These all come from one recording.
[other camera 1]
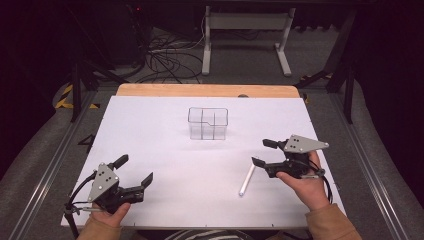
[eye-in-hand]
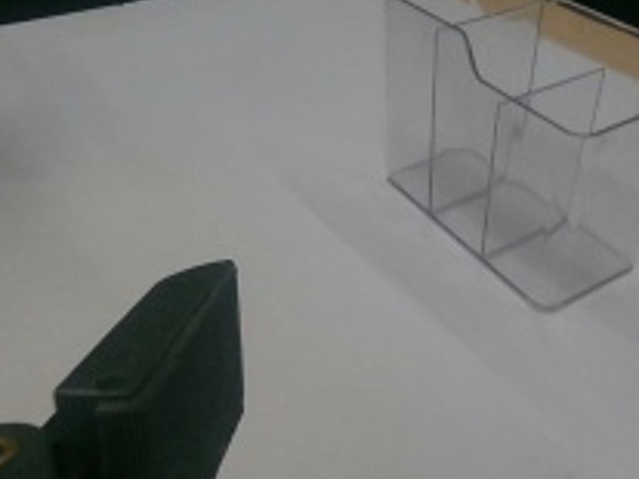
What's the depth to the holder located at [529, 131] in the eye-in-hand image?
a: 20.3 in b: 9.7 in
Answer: b: 9.7 in
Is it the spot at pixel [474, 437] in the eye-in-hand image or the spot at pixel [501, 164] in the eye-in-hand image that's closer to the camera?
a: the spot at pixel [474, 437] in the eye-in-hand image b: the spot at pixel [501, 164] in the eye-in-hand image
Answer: a: the spot at pixel [474, 437] in the eye-in-hand image
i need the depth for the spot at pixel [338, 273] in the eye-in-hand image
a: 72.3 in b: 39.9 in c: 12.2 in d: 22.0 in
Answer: c: 12.2 in
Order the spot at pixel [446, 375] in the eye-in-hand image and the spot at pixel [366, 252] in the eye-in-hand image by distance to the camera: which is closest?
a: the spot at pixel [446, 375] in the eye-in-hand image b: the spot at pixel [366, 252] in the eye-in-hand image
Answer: a: the spot at pixel [446, 375] in the eye-in-hand image
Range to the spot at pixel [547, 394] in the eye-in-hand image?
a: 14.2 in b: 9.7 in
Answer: b: 9.7 in
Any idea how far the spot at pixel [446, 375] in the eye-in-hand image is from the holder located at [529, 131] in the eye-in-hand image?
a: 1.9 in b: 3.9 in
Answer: b: 3.9 in
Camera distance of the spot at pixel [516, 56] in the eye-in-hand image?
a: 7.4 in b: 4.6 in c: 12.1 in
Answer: c: 12.1 in
